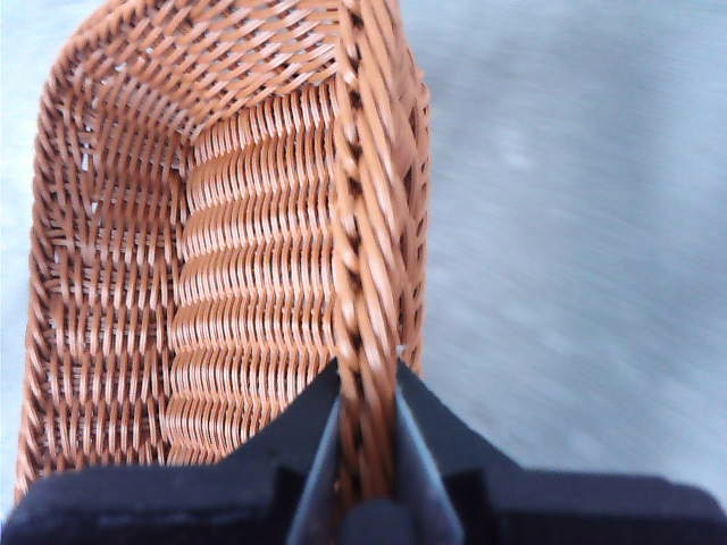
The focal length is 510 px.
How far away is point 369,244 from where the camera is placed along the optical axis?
116mm

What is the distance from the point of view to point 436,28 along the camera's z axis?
1.101ft

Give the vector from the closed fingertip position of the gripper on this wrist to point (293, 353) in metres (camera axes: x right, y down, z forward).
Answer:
(-0.033, 0.009, 0.084)

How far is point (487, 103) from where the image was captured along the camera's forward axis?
31.7cm

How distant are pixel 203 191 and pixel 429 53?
0.172 meters

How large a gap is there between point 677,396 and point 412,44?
0.261m

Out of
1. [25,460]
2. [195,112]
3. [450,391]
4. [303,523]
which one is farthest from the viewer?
[450,391]

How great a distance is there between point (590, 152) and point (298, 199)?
0.172 m

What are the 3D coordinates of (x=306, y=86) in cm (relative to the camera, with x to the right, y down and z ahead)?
(-3.2, -8.8, 24.6)

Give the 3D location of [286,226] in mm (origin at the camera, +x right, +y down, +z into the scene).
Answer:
(-39, -20, 234)

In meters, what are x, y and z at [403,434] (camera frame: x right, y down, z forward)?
(0.006, 0.033, 0.104)

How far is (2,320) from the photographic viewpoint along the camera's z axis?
0.417m

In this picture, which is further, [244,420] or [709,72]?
[709,72]

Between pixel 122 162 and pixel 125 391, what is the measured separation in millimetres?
117

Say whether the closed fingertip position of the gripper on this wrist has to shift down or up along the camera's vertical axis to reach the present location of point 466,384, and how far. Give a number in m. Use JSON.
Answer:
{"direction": "down", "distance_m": 0.039}

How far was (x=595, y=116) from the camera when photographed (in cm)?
29.6

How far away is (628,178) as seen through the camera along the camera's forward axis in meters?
0.285

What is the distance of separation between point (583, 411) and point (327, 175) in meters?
0.182

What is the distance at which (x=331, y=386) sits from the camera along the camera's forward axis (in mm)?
111

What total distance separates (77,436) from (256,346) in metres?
0.093

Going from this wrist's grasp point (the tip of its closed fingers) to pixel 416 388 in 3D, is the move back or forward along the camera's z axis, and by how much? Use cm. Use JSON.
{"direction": "back", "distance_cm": 2.3}

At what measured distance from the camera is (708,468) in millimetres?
251

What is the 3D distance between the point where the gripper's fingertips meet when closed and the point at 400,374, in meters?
0.017

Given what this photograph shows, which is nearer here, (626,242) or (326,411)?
(326,411)

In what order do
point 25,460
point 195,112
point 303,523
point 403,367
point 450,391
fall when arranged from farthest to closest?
1. point 450,391
2. point 195,112
3. point 25,460
4. point 403,367
5. point 303,523

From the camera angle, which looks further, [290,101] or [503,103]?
[503,103]

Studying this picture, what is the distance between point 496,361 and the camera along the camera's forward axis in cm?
29.1
